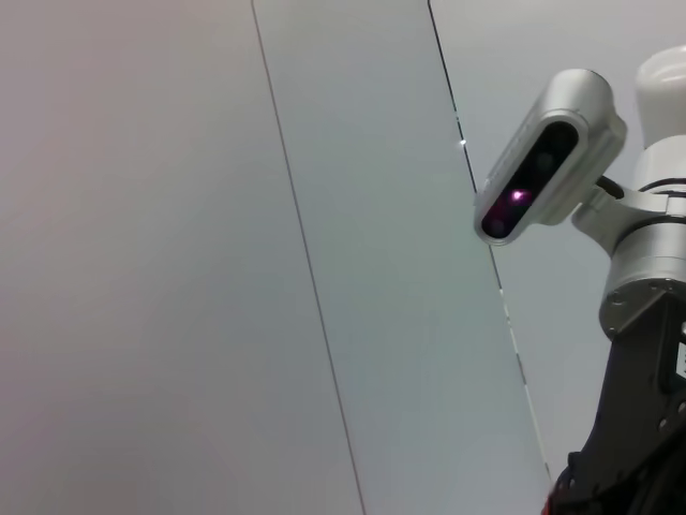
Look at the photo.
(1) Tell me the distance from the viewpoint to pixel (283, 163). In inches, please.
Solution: roughly 27.3 inches
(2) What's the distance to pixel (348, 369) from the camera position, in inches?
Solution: roughly 26.9 inches
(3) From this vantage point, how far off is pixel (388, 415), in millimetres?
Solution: roughly 714 millimetres
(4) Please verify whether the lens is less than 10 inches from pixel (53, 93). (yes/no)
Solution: no
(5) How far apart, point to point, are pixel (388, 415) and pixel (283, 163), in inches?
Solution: roughly 11.6 inches
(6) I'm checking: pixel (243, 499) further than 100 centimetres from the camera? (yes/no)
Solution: no
